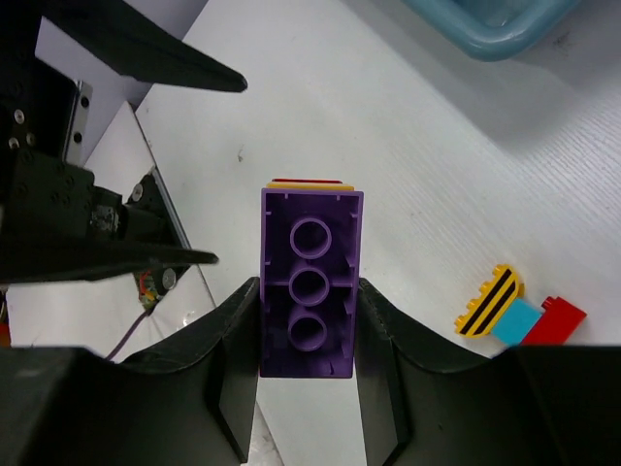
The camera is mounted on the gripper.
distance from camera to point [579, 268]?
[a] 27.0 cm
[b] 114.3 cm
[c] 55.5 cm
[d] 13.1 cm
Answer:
a
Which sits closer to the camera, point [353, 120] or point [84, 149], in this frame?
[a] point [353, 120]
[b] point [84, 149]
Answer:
a
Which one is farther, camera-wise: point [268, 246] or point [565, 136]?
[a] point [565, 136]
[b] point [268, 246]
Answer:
a
